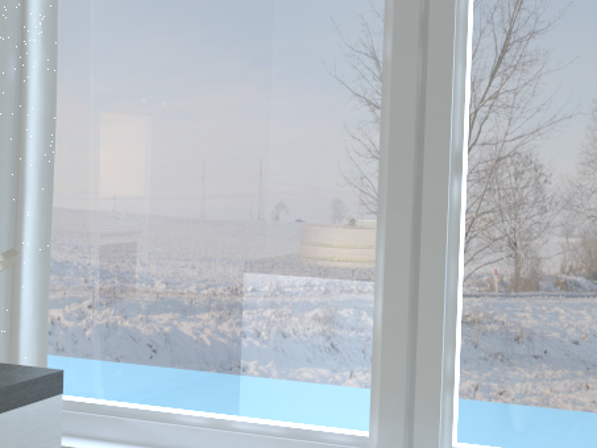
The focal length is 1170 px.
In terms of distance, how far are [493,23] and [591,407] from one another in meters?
0.94

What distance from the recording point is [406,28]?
9.33 feet

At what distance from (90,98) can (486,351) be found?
49.8 inches

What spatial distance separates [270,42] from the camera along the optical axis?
118 inches

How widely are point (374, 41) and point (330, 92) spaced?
0.56 feet

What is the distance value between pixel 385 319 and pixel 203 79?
0.79 meters

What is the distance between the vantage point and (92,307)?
3202 millimetres

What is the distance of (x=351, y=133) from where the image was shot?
9.62ft

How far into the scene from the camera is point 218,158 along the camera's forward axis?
3060 mm

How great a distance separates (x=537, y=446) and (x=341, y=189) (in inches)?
30.6

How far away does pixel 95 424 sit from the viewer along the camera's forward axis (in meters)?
3.17

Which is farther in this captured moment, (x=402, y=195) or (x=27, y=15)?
(x=27, y=15)

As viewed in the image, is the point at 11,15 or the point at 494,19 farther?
the point at 11,15

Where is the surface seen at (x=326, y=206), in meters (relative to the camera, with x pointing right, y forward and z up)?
(0.07, 2.96, 0.05)

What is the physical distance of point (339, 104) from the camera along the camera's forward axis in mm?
2942

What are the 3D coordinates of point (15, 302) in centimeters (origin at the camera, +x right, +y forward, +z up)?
(-75, 307, -21)

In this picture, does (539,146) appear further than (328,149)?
No

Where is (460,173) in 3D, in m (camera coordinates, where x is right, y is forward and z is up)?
(0.39, 2.83, 0.12)

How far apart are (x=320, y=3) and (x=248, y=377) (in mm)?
984

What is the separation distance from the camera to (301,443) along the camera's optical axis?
2.97m

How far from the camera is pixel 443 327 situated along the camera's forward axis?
2.84 metres
